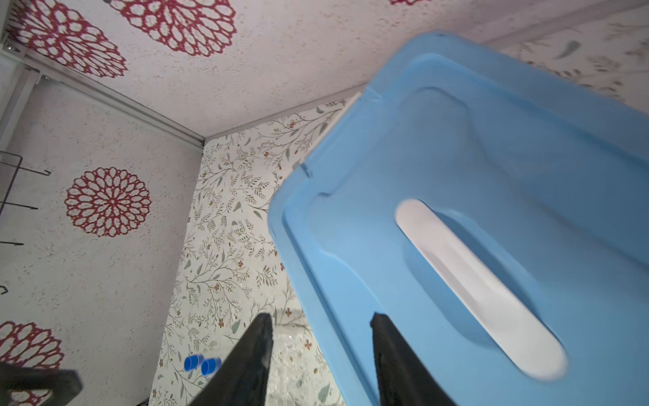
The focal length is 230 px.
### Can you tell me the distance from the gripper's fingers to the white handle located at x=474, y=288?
10 cm

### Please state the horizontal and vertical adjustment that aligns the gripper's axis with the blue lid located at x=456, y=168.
right 10 cm, up 3 cm

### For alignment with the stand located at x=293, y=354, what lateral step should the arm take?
left 5 cm

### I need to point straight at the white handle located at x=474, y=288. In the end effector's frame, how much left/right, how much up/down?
right 9 cm, down 2 cm

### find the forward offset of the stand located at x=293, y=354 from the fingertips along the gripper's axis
17 cm

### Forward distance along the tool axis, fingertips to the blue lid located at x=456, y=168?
9 cm

